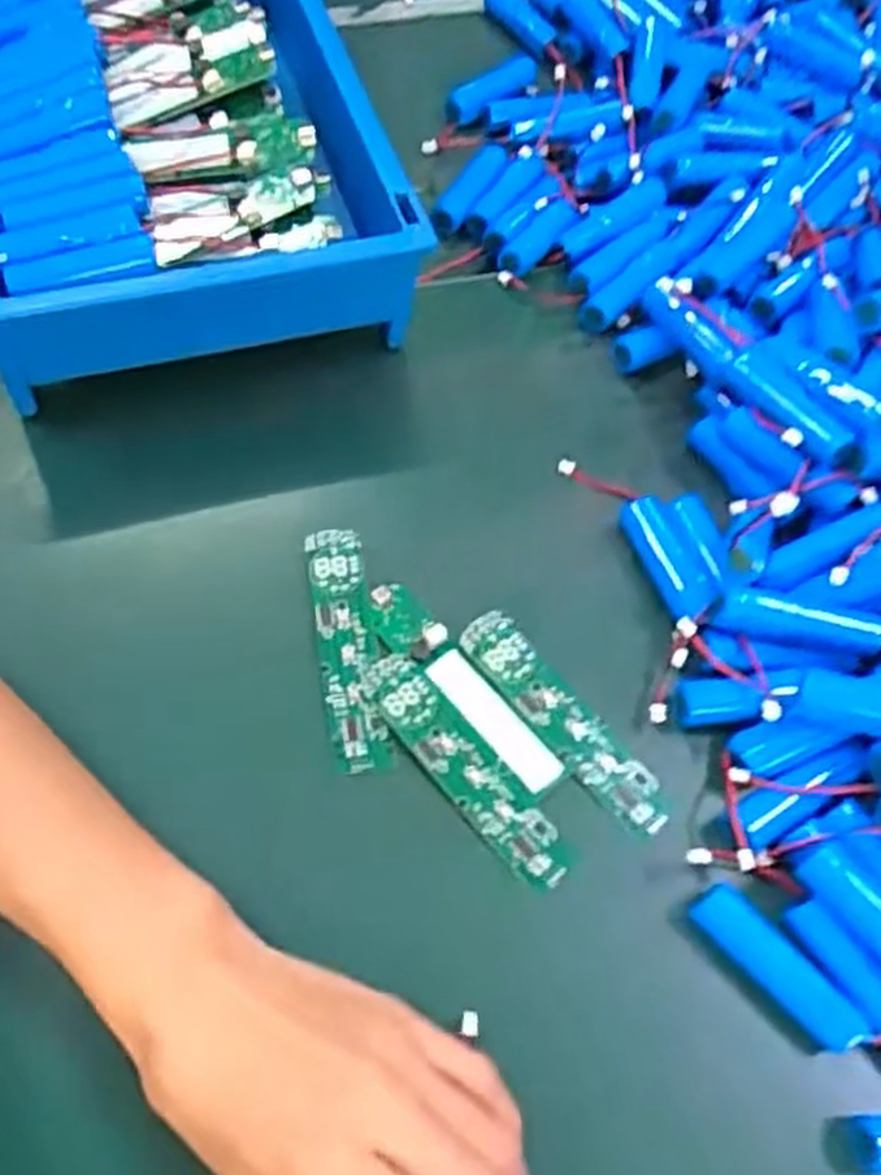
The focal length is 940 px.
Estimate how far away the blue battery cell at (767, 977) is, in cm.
36.0
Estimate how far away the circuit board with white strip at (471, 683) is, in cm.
41.7
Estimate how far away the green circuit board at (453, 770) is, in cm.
39.9
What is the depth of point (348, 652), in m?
0.422
